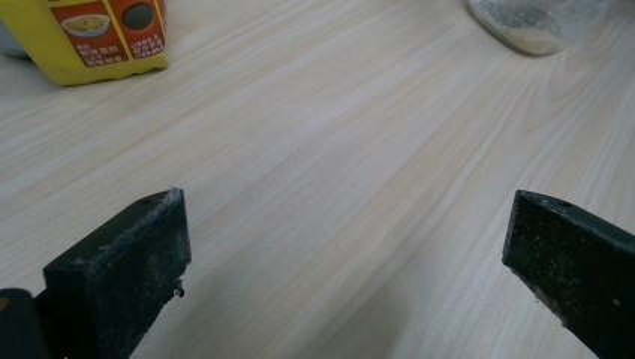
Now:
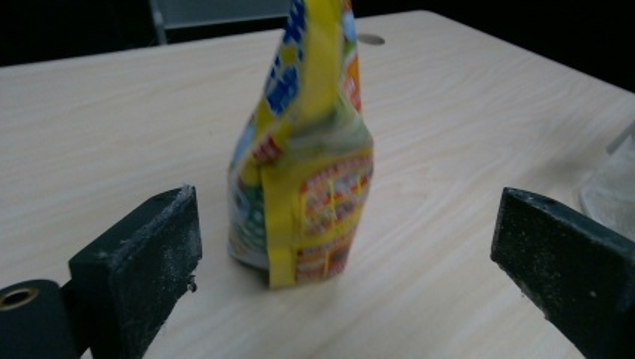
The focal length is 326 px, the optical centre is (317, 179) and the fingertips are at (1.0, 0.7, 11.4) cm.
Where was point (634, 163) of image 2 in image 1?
out of view
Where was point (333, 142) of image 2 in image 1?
out of view
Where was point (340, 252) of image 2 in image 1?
[135, 10]
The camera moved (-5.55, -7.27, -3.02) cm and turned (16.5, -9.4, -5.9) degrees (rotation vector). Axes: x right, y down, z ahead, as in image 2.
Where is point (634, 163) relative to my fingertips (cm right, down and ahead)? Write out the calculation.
In image 1: out of view, so can't triangulate
Depth by eye ≈ 24.0 cm
Right of the camera ≈ 23.5 cm
Down from the camera ≈ -1.2 cm
From the fingertips = (right, down, depth) - fingertips = (23.5, -1.2, 24.0) - (1.0, 0.7, 11.4) = (22.5, -1.9, 12.6) cm
Between the fingers? no
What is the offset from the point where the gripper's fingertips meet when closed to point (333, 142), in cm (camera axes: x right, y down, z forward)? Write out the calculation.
In image 1: out of view, so can't triangulate
Depth by eye ≈ 12.1 cm
Right of the camera = (x - centre x) * depth / focal length = (333 - 317) * 12.1 / 326 = 0.6 cm
Down from the camera = (y - centre y) * depth / focal length = (142 - 179) * 12.1 / 326 = -1.4 cm
From the fingertips = (right, down, depth) - fingertips = (0.6, -1.4, 12.1) - (1.0, 0.7, 11.4) = (-0.4, -2.1, 0.7) cm
Between the fingers? maybe
